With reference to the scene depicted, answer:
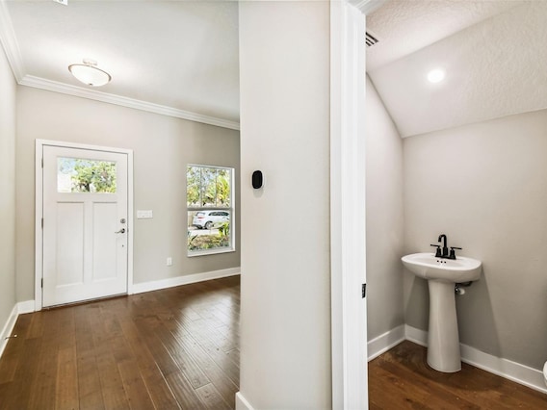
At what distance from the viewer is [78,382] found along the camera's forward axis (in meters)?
1.96

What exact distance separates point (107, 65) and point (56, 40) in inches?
19.2

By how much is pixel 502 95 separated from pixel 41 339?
441 cm

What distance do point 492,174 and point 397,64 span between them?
1142mm

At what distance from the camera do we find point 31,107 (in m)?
3.28

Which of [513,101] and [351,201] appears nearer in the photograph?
[351,201]

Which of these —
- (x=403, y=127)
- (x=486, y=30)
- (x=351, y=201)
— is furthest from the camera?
(x=403, y=127)

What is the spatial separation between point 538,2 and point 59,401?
12.4 feet

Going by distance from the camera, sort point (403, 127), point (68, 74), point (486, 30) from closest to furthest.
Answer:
point (486, 30), point (403, 127), point (68, 74)

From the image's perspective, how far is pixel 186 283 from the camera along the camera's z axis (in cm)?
442

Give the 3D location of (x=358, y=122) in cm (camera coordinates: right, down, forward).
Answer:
(34, -32, 106)

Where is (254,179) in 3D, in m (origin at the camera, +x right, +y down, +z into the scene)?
(-0.10, -0.14, 1.48)

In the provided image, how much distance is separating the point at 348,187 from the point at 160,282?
3927mm

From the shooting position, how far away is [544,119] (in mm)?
1820

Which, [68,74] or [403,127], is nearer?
[403,127]

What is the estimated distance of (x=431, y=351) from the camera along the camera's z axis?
6.86ft

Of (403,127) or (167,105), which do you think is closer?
(403,127)

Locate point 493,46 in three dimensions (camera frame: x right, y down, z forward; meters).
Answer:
(1.43, -1.03, 1.74)

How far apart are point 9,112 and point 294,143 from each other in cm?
331

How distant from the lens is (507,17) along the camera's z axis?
1610mm

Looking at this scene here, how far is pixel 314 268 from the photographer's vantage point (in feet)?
3.78

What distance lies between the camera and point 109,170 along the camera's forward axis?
3.76 m

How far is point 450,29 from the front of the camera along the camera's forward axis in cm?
177
